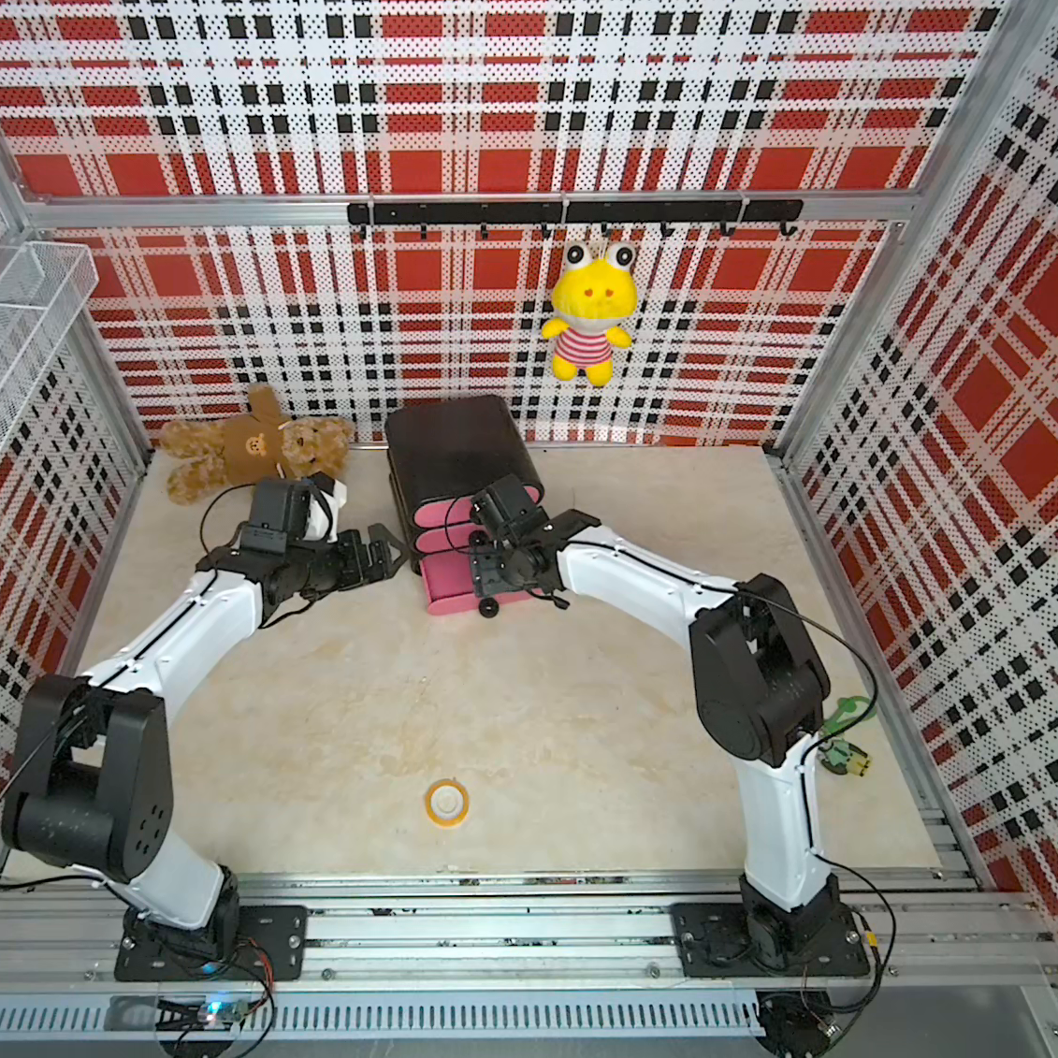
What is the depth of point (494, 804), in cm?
85.2
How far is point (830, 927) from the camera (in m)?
0.754
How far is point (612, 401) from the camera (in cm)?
124.1
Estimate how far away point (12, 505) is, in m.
0.920
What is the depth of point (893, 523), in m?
1.006
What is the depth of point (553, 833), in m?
0.832
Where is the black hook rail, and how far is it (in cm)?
(485, 220), 90.0 cm
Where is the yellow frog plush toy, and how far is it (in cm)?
(593, 290), 93.0 cm
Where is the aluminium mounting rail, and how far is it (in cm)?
(392, 935), 76.5 cm
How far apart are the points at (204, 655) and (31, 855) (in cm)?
17.2
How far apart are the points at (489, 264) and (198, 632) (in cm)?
70.4
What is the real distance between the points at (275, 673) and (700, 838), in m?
0.593
